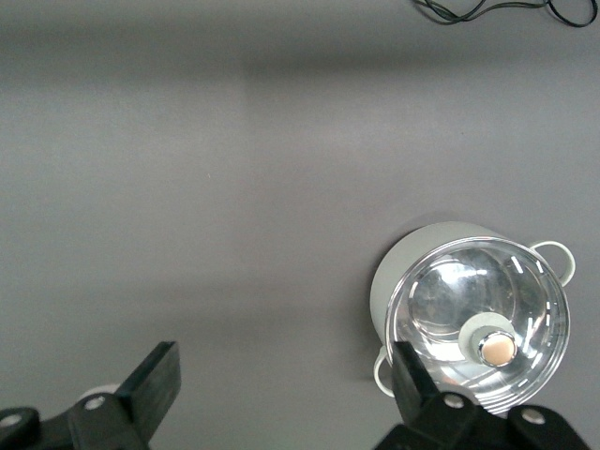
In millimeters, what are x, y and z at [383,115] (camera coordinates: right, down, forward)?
(126, -171, 560)

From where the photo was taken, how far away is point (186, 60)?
55.2 cm

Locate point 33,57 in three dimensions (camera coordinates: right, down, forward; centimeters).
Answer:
(-41.5, -26.1, 55.5)

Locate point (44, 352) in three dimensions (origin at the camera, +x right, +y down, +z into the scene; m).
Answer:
(-0.452, 0.222, 0.629)

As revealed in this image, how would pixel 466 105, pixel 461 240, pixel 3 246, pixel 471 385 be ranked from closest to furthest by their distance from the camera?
pixel 461 240 < pixel 471 385 < pixel 466 105 < pixel 3 246

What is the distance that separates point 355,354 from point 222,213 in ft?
1.08

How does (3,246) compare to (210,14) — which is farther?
(3,246)

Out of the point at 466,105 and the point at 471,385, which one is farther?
the point at 466,105

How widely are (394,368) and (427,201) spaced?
0.47 metres

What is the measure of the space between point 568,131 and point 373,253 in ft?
1.17

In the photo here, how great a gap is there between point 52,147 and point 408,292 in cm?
60.4

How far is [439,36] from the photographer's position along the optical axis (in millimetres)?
541

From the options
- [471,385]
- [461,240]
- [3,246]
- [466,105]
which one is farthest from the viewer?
[3,246]

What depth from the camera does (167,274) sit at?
60.5 cm

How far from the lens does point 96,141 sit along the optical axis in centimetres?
57.3

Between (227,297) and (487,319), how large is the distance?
0.39 m

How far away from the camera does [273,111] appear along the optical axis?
56.2 centimetres

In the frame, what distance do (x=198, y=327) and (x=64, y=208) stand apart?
29.5 cm

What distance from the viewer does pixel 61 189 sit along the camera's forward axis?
58.6cm

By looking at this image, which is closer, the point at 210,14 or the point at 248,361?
the point at 210,14

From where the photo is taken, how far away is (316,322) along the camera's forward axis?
0.61 m

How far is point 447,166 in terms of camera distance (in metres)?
0.57

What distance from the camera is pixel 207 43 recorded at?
1.798 feet
